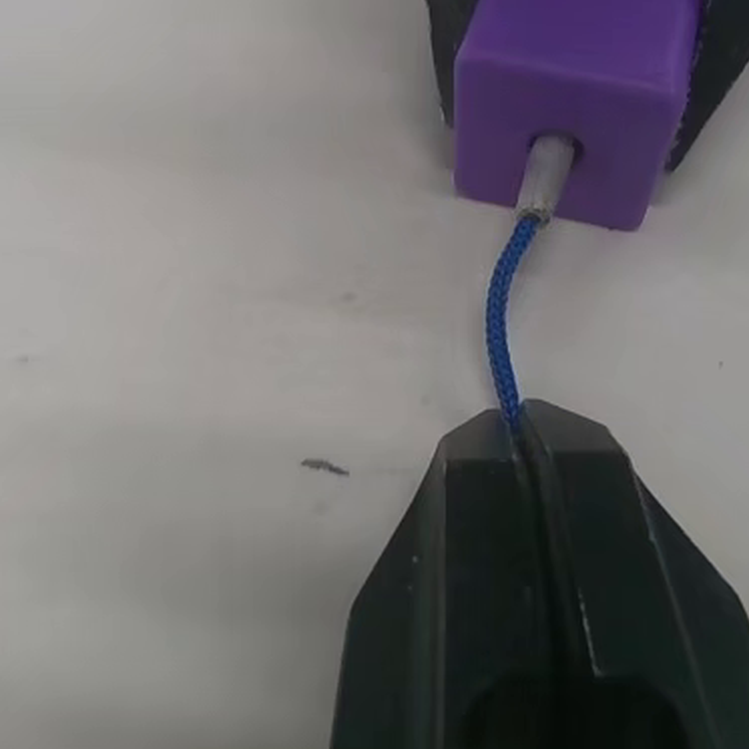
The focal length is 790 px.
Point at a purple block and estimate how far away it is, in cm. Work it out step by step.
Location: (577, 49)
Endpoints: (460, 51), (687, 93)
Apparent span = √((687 − 460)² + (93 − 51)²) = 231 px
True span ≈ 2.7 cm
Distance = focal length × true span / apparent span = 790 × 2.7 / 231 = 9.2 cm
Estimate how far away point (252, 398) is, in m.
0.101
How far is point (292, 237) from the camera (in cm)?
11.4
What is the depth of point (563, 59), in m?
0.095
